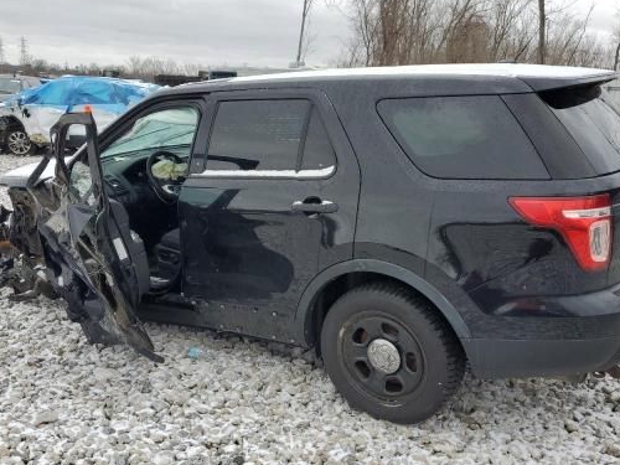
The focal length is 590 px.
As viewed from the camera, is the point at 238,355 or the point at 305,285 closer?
the point at 305,285

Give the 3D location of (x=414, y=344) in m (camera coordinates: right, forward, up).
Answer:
(0.53, 2.98, -0.56)

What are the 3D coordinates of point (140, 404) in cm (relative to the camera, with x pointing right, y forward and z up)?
(-96, 340, -98)

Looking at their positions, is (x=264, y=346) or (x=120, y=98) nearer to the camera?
(x=264, y=346)

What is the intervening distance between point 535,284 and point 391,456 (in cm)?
111

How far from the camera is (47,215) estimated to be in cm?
400

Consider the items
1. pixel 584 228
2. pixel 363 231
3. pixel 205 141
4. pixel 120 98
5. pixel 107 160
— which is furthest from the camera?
pixel 120 98

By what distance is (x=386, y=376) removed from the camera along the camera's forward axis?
3.12 metres

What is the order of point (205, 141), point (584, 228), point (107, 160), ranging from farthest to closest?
point (107, 160)
point (205, 141)
point (584, 228)

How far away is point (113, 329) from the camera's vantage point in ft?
11.5

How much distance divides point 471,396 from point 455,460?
629 mm

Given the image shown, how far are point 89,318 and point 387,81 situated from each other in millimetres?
2311

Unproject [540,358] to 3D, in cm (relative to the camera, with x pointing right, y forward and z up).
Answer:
(107, 271, -59)

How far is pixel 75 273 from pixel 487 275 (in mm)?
2520

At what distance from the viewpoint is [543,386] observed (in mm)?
3570

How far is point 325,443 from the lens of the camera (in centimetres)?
303

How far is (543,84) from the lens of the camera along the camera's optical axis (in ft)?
8.87

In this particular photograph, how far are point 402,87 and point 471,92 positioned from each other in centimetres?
36

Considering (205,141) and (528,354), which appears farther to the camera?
(205,141)

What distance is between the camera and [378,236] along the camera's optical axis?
2.92 meters

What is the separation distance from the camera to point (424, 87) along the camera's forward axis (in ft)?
9.54

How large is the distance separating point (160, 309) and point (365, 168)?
1.72 metres

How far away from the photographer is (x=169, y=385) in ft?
11.9
